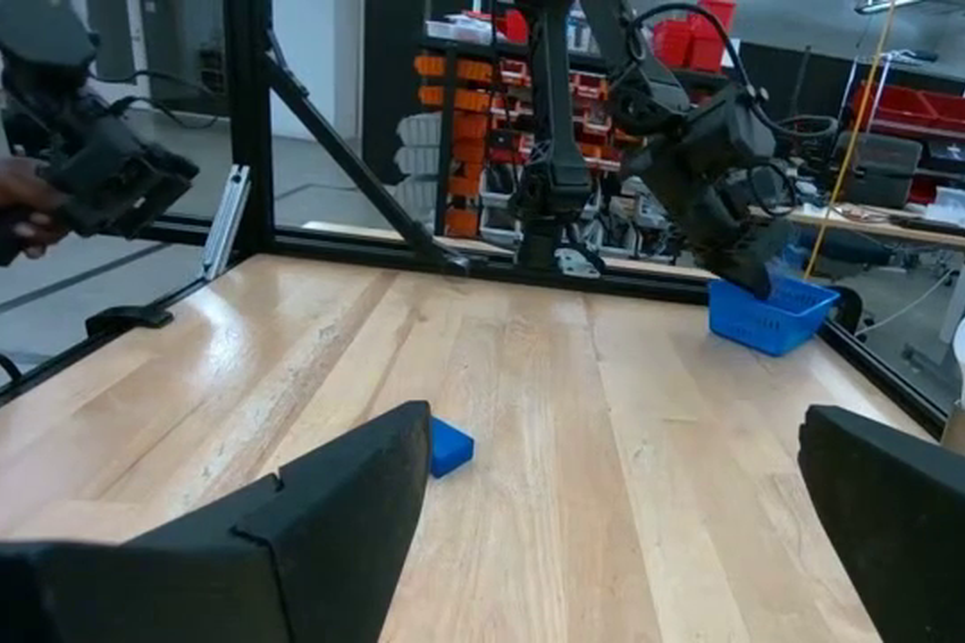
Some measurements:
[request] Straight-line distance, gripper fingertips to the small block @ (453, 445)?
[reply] 29.3 cm.
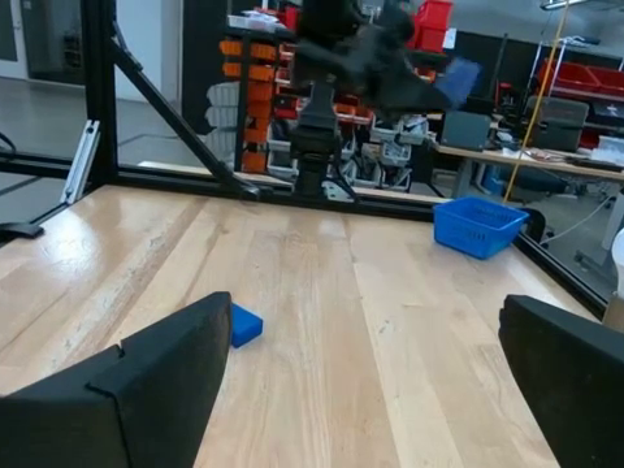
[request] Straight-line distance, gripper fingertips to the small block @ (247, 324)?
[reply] 29.3 cm.
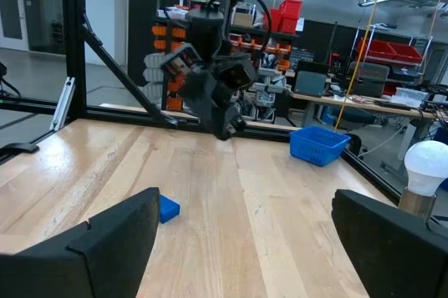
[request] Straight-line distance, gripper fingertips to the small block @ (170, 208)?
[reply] 29.2 cm.
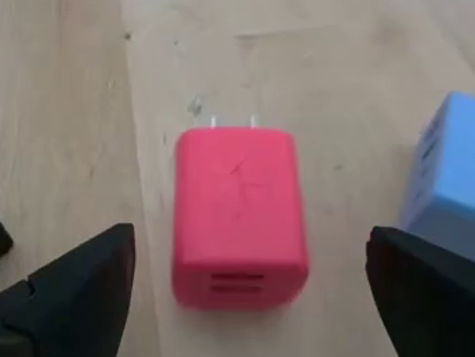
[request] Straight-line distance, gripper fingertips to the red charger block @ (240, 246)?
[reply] 1.2 cm.
